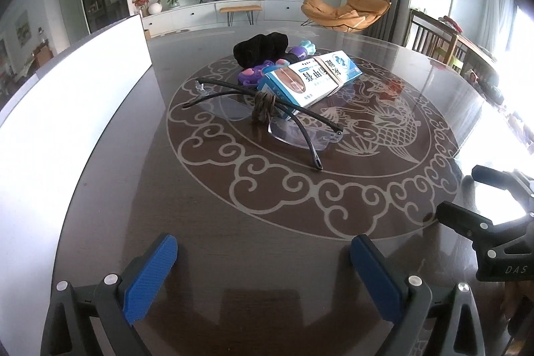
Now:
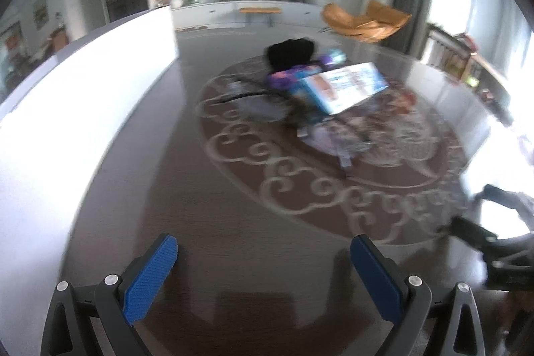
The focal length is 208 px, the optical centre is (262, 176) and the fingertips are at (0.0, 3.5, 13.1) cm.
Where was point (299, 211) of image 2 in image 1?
[269, 210]
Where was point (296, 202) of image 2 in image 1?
[266, 200]
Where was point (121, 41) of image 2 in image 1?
[96, 55]
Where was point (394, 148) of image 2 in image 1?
[373, 135]
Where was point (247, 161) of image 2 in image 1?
[215, 163]
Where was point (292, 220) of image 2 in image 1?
[263, 219]
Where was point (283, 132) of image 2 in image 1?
[253, 131]
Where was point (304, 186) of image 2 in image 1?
[274, 184]
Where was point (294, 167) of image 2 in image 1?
[264, 164]
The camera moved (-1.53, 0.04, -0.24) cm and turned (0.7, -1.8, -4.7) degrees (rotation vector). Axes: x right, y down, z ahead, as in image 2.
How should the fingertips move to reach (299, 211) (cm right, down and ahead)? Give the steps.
Same point in image 1: (269, 210)
Lens distortion: small
Without the rotation = (269, 210) rotated by (-0.7, 1.8, 4.7) degrees = (273, 213)
Shift in x = 273 - 299 = -26 px
Pixels from centre = 273 - 262 = 11 px
Depth = (focal length * move right - pixels from centre * move ahead) / shift = (208 * (-1.53) - 11 * (-0.24)) / (-26) = (-318.24 - (-2.64)) / (-26) = -315.6 / (-26) = 12.1 cm
Right of the camera = (x - centre x) * depth / focal length = (299 - 262) * 12.1 / 208 = 2.2 cm
Down from the camera = (y - centre y) * depth / focal length = (211 - 176) * 12.1 / 208 = 2.0 cm
From the fingertips = (right, down, depth) - fingertips = (2.2, 2.0, 12.1) - (0.0, 3.5, 13.1) = (2.2, -1.5, -1.0) cm
If I closed now, would that point be between the fingertips? maybe
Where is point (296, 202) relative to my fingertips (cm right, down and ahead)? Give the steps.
Same point in image 1: (266, 200)
Lens distortion: small
Without the rotation = (266, 200) rotated by (-0.7, 1.8, 4.7) degrees = (270, 203)
Shift in x = 270 - 296 = -26 px
Pixels from centre = 270 - 262 = 8 px
Depth = (focal length * move right - pixels from centre * move ahead) / shift = (208 * (-1.53) - 8 * (-0.24)) / (-26) = (-318.24 - (-1.92)) / (-26) = -316.32 / (-26) = 12.2 cm
Right of the camera = (x - centre x) * depth / focal length = (296 - 262) * 12.2 / 208 = 2.0 cm
Down from the camera = (y - centre y) * depth / focal length = (202 - 176) * 12.2 / 208 = 1.5 cm
From the fingertips = (right, down, depth) - fingertips = (2.0, 1.5, 12.2) - (0.0, 3.5, 13.1) = (2.0, -2.0, -0.9) cm
If I closed now, would that point be between the fingertips? no
